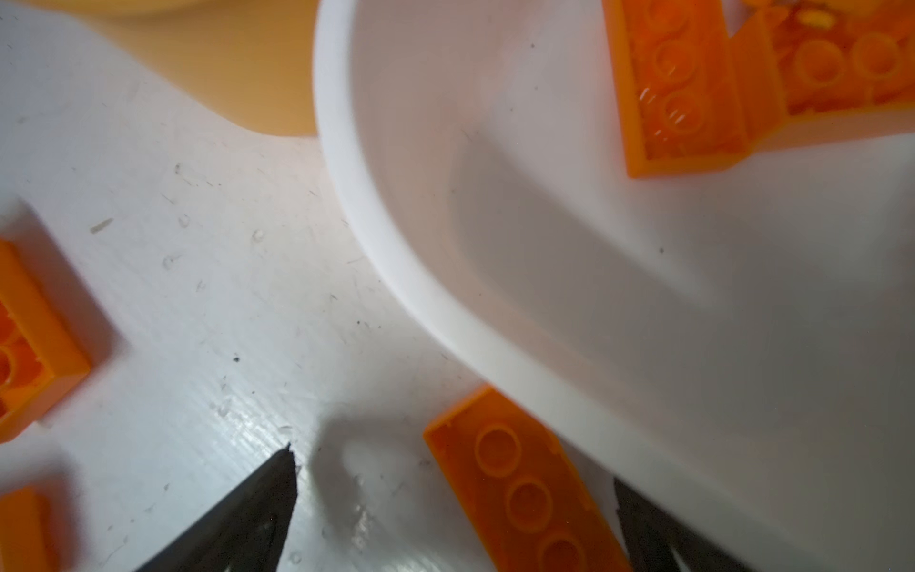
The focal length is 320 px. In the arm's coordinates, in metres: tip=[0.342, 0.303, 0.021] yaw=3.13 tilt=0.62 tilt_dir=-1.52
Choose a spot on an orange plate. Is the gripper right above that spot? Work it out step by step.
Orange plate: at (520, 494)
Going straight down, the gripper lands at: (452, 464)
Gap right in the picture ≈ 0.019 m
Gap up in the picture ≈ -0.005 m
Picture right, in the arm's axes = (cos(yaw), sin(yaw)) = (cos(3.13), sin(3.13)) = (-1.000, 0.012)
Picture up, in the arm's axes = (-sin(yaw), cos(yaw)) = (-0.012, -1.000)
Move = gap right * picture right + gap up * picture up = 0.019 * (-1.000, 0.012) + (-0.005) * (-0.012, -1.000) = (-0.019, 0.005) m
New position = tip + move = (0.342, 0.303) + (-0.019, 0.005) = (0.323, 0.308) m
Distance to move = sqrt((-0.019)^2 + 0.005^2) = 0.01965 m
Lined up (within 0.02 m)? 0.01965 < 0.02, so yes
